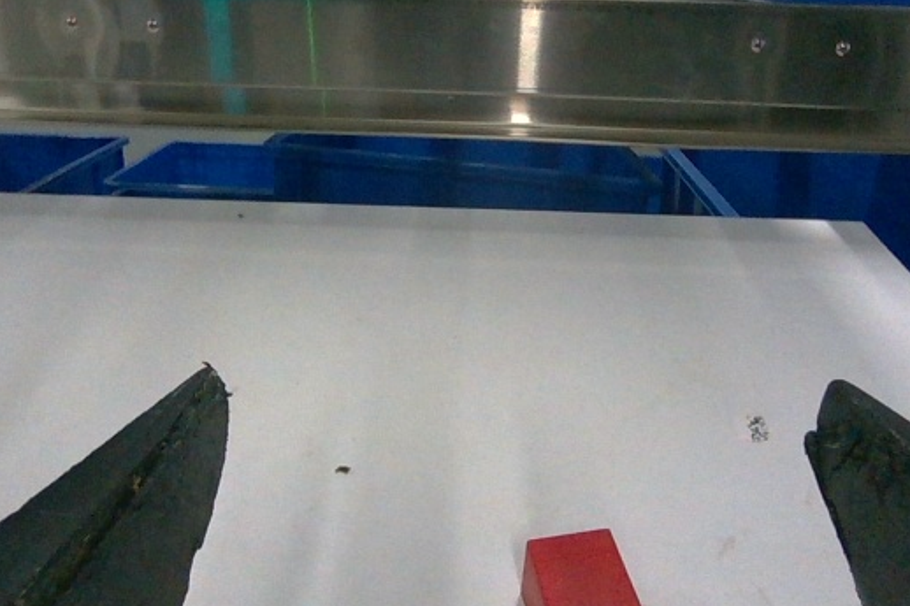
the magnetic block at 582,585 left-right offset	Right 34 millimetres
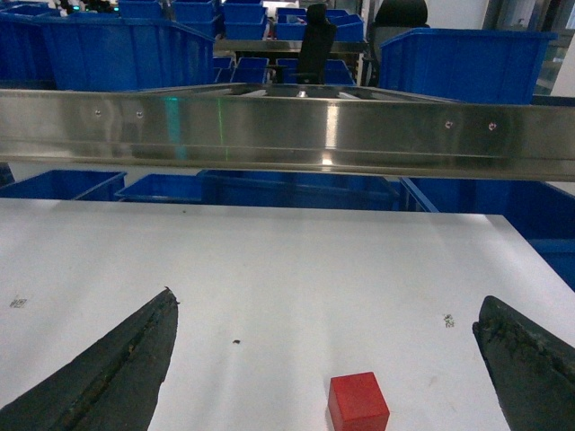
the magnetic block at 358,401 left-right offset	Right 34 millimetres
